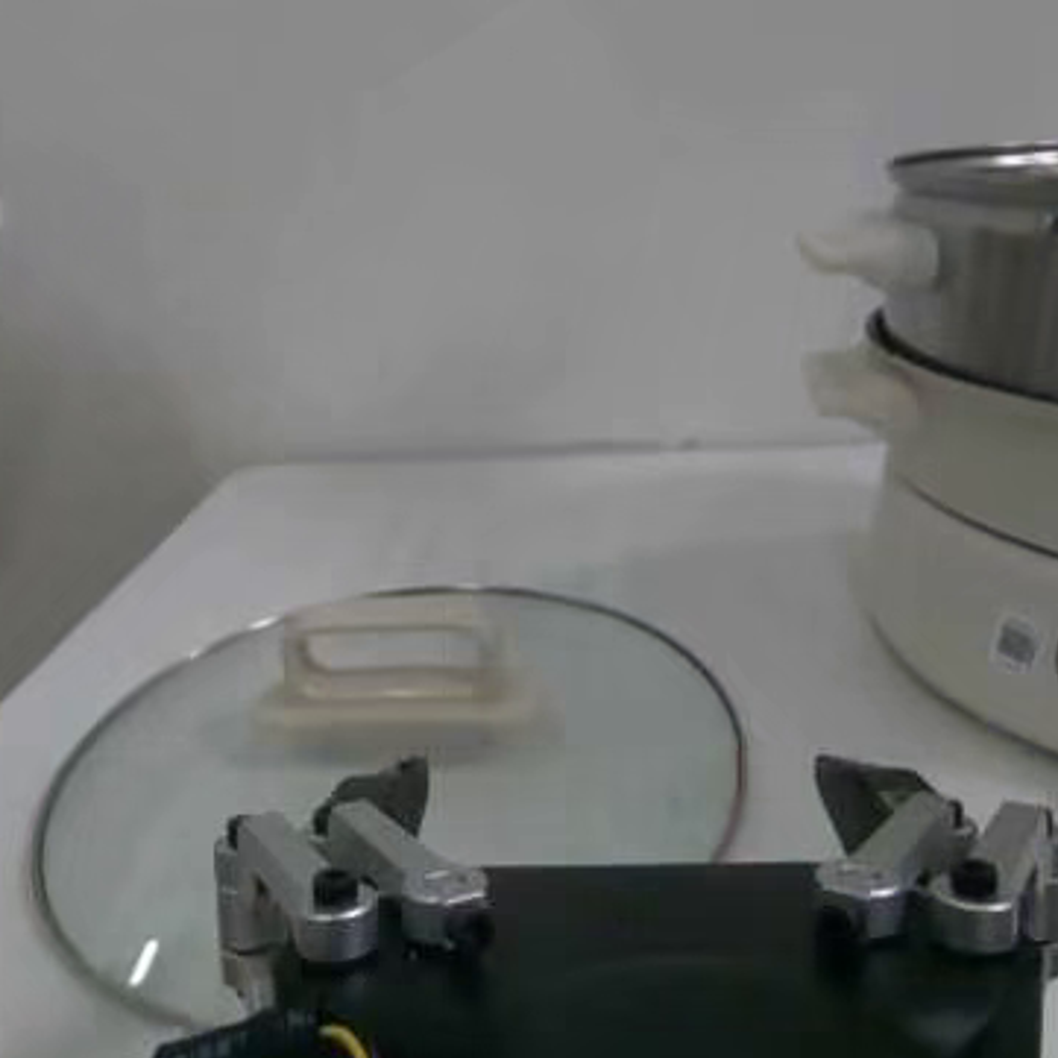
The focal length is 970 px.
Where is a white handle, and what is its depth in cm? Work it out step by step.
Pixel: (874, 247)
Edge pixels: (801, 252), (936, 252)
Apparent size = 936 - 801 = 135 px
True size ≈ 5.2 cm
Distance = focal length · true size / apparent size = 970 · 5.2 / 135 = 37.4 cm
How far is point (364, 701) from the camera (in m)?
0.394
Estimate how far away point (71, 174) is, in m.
0.673
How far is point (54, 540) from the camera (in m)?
0.789
